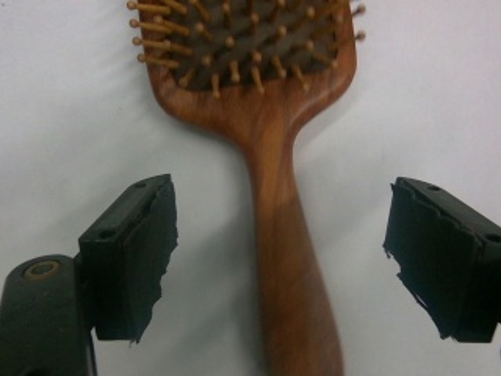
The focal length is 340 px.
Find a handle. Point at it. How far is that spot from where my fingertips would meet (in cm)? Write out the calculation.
Where the fingertips would meet: pixel (280, 194), depth ≈ 11.2 cm
Handle: pixel (302, 343), depth ≈ 12.4 cm
Forward = object depth - fingertip depth = 12.4 - 11.2 = 1.2 cm
Right of the fingertips ≈ 0.9 cm
Down from the fingertips ≈ 5.5 cm
Distance = sqrt(forward^2 + right^2 + down^2) = sqrt(1.2^2 + 0.9^2 + 5.5^2) = 5.7 cm
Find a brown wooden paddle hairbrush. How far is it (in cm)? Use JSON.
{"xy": [249, 58], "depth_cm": 12.6}
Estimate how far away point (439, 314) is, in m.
0.078
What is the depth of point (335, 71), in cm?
13.1
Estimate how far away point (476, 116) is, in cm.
15.2
